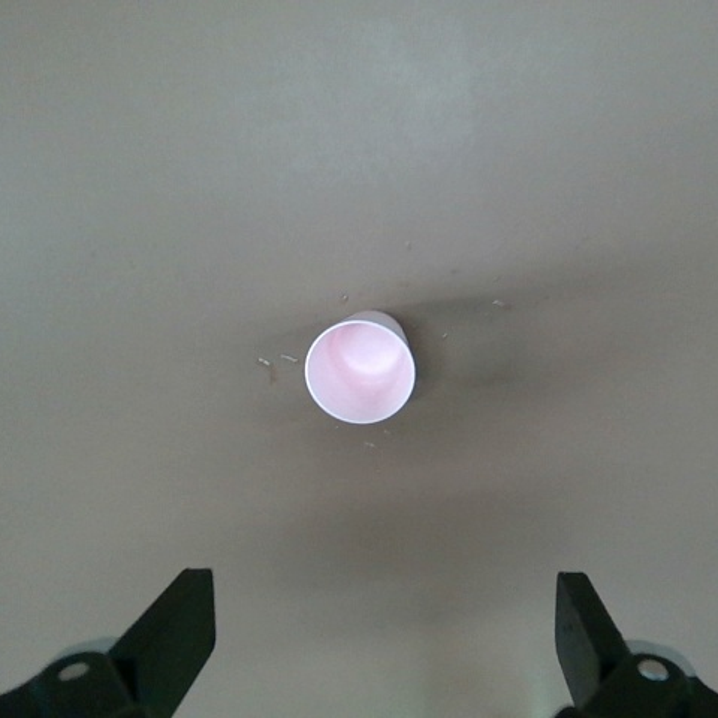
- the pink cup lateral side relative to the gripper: Left
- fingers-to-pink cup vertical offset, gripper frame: 3.3cm up
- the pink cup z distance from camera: 48.2cm
